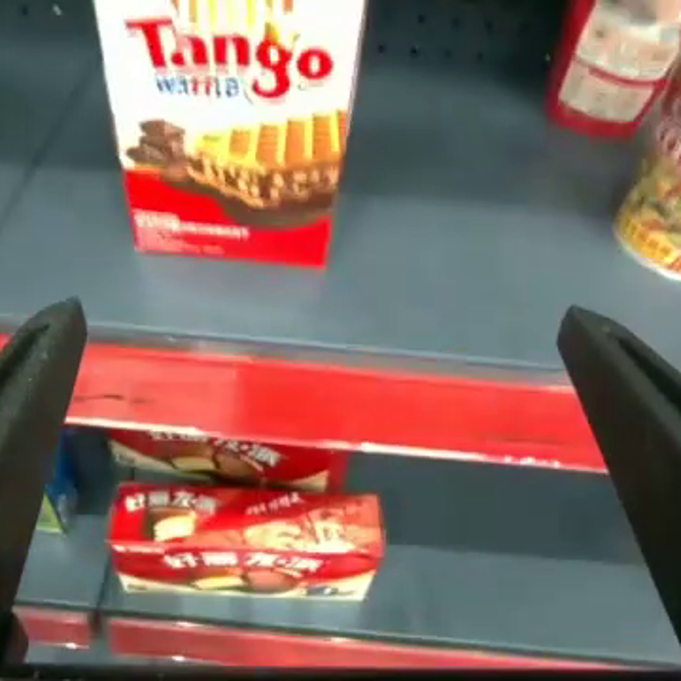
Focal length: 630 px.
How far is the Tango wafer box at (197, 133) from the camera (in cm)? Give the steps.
Actual size ≈ 9.9 cm
Edges: (116, 133), (347, 133)
Apparent size = 347 − 116 = 231 px
Depth = focal length × actual size / apparent size = 630 × 9.9 / 231 = 27.0 cm
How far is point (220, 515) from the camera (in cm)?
54.6
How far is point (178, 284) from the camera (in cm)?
30.4
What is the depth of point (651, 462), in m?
0.091
